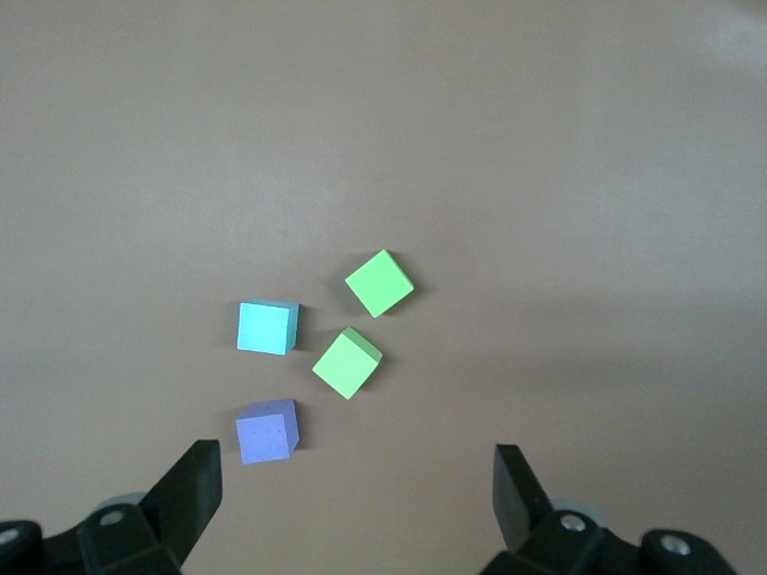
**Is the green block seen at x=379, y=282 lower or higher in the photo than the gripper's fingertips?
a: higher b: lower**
a: higher

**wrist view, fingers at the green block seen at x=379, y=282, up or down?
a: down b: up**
b: up

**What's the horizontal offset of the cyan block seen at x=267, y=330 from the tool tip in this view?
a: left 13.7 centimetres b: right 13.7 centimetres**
a: left 13.7 centimetres

